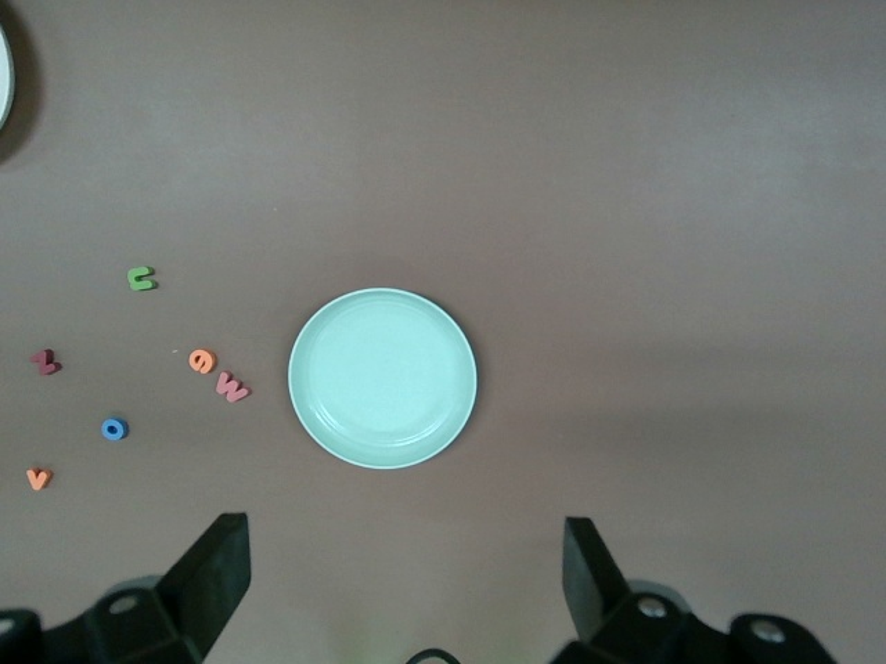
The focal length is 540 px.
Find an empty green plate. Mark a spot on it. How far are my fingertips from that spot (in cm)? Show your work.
Where the fingertips would meet: at (411, 529), depth ≈ 16.4 cm
Empty green plate: at (384, 378), depth ≈ 58.4 cm
Forward = object depth - fingertip depth = 58.4 - 16.4 = 42.0 cm
Right of the fingertips ≈ -5.7 cm
Down from the fingertips ≈ -1.2 cm
Straight-line distance = sqrt(forward^2 + right^2 + down^2) = sqrt(42.0^2 + (-5.7)^2 + (-1.2)^2) = 42.4 cm
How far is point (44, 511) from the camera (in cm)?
63.0
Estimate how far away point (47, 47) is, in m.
0.527
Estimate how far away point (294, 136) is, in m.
0.540
